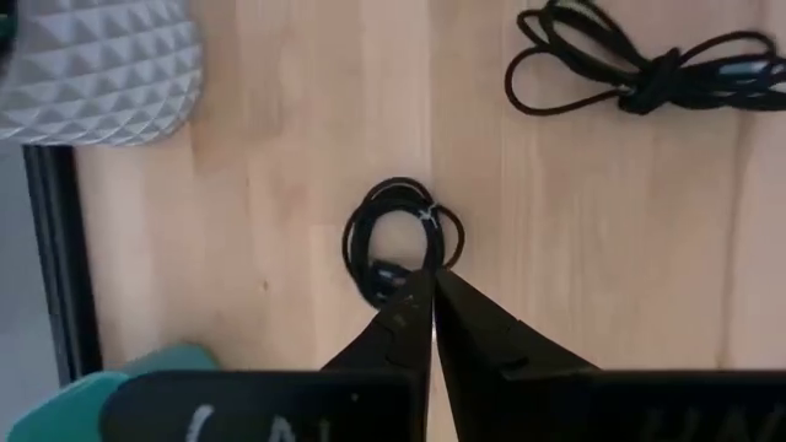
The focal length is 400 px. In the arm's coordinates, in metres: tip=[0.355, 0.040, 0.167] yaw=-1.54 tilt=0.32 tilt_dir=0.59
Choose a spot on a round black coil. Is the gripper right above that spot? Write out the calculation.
Round black coil: at (399, 240)
Spot straight below the gripper: (455, 233)
Offset right in the image ≈ -0.041 m
Offset up in the image ≈ -0.006 m
Image right, in the arm's axes = (cos(yaw), sin(yaw)) = (cos(-1.54), sin(-1.54)) = (0.031, -1.000)
Image up, in the arm's axes = (-sin(yaw), cos(yaw)) = (1.000, 0.031)
Move = offset right × image right + offset up × image up = -0.041 × (0.031, -1.000) + (-0.006) × (1.000, 0.031) = (-0.007, 0.041) m
Goal = tip + move = (0.355, 0.040) + (-0.007, 0.041) = (0.348, 0.081) m
Distance to move = √((-0.007)² + 0.041²) = 0.042 m
Lined up (within 0.02 m)? 0.042 ≥ 0.02, so no
